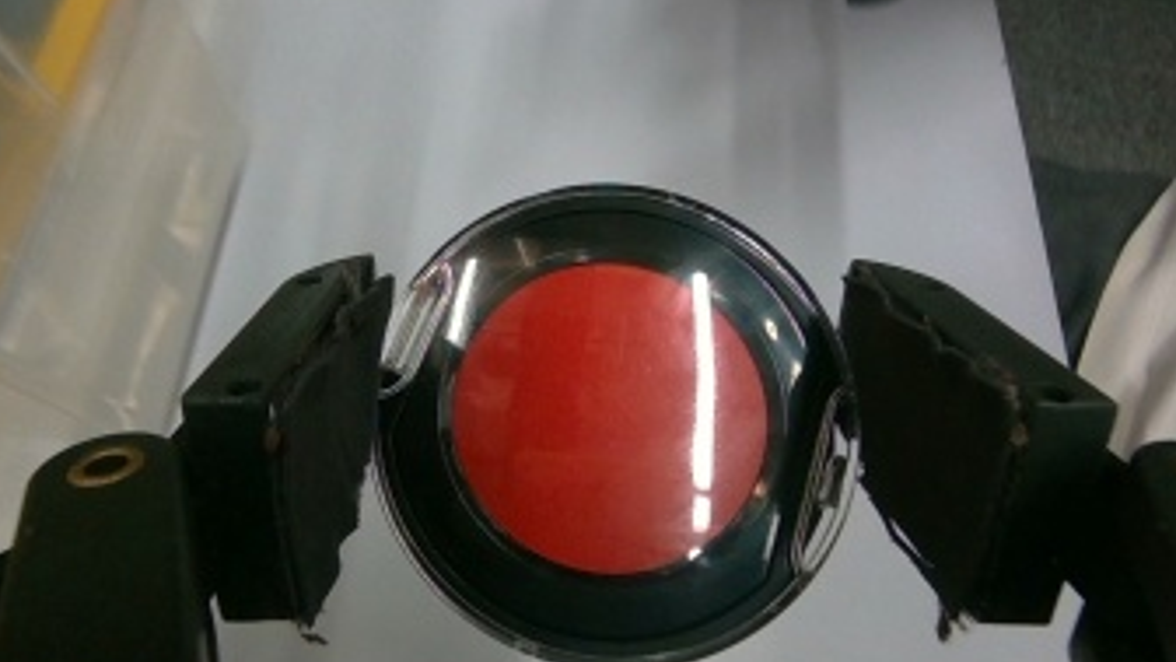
Width-wise, the red disc comes in at 33 millimetres.
From the lens, the red disc is about 82 millimetres away.
